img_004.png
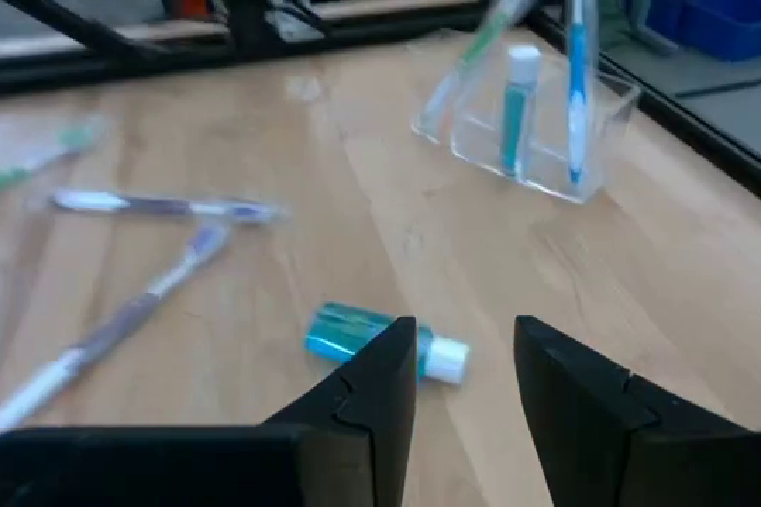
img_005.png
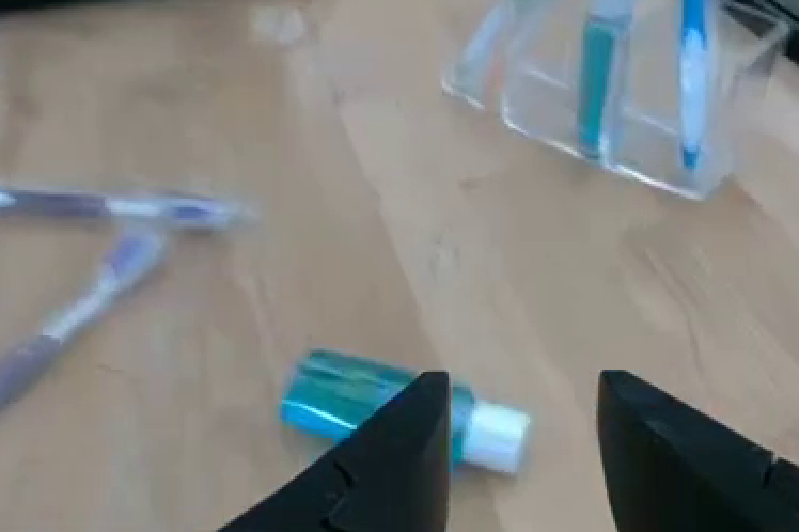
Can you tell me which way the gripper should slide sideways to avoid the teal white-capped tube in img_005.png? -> Left.
